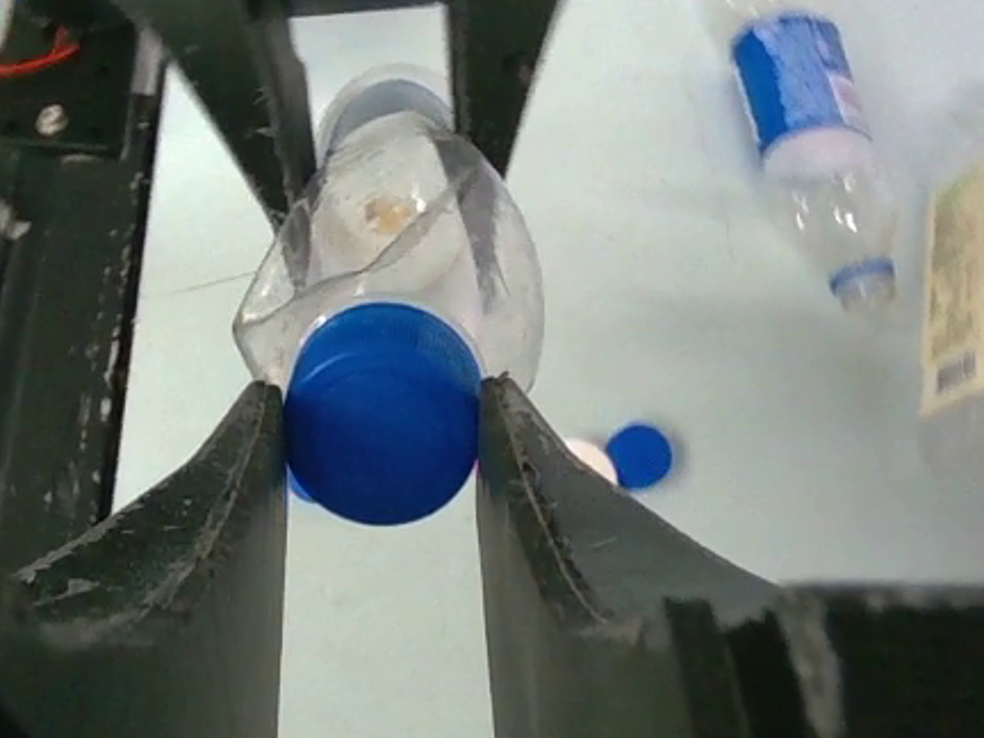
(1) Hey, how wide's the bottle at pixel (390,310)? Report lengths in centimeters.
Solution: 5.7 cm
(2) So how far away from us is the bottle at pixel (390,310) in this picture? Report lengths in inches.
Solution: 5.6 in
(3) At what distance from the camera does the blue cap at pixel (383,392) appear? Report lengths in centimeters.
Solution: 13.2 cm
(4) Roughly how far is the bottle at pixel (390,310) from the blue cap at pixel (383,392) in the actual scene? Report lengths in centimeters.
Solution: 1.6 cm
